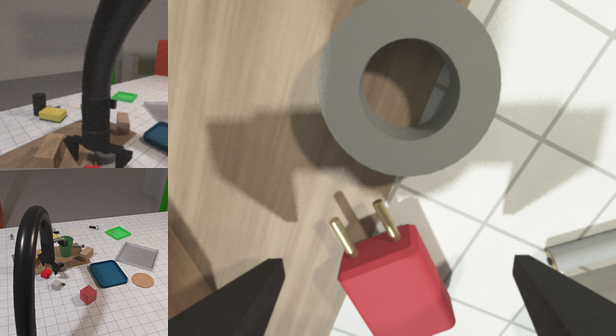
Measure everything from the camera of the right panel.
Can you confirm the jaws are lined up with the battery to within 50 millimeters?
No.

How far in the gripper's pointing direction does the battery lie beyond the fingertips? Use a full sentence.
In the pointing direction, the distance still to close between the jaws and the battery is 14 millimeters.

